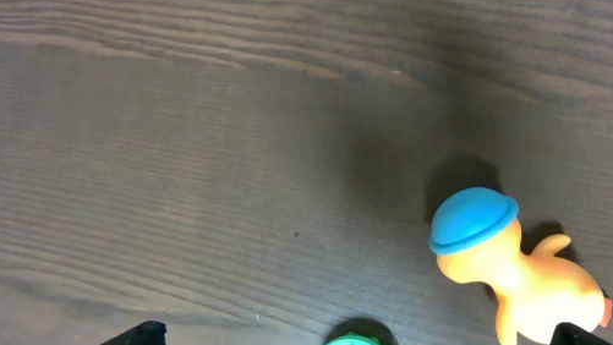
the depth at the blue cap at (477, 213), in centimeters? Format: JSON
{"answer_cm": 21.3}
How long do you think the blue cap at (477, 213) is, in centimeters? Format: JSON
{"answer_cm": 4.9}
